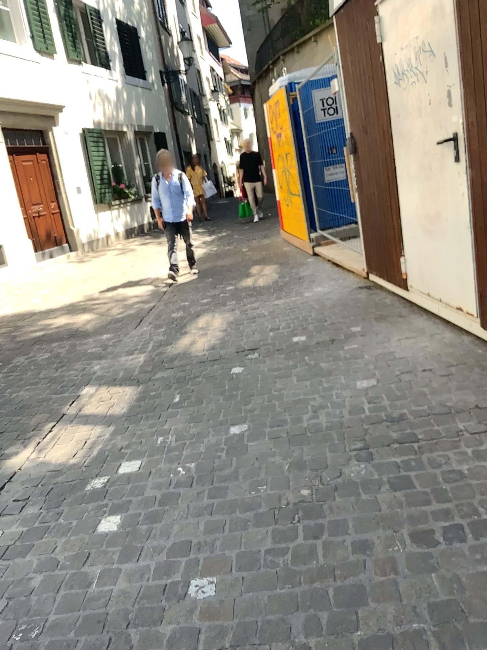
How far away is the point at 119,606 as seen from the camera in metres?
1.82

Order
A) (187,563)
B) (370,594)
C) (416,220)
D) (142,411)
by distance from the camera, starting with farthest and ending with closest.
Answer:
1. (416,220)
2. (142,411)
3. (187,563)
4. (370,594)

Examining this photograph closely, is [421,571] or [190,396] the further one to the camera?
[190,396]

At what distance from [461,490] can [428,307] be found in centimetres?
206

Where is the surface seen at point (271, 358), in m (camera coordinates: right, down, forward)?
(0.19, 0.24, 3.80)

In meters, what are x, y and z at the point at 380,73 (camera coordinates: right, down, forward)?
(0.98, -1.79, 3.90)

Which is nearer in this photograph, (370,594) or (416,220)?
(370,594)

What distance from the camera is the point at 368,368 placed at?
10.9ft

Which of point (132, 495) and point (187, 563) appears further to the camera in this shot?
point (132, 495)

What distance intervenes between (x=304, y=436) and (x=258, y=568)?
0.88 m

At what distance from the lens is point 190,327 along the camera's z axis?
4.91 m

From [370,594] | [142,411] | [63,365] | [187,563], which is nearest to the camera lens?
[370,594]

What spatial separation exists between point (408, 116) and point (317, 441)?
7.32 feet

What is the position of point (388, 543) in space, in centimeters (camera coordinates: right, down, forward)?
(49, 76, 187)

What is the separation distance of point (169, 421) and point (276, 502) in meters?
1.09

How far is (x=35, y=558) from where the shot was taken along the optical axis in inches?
84.5

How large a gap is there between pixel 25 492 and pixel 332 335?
231 cm

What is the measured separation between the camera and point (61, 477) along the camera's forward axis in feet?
8.94

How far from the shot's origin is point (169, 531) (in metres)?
2.15

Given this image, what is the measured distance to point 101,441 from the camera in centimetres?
303

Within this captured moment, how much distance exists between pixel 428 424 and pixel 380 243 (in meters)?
2.34

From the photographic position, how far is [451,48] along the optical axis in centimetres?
285

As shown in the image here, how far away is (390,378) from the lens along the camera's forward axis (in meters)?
3.12
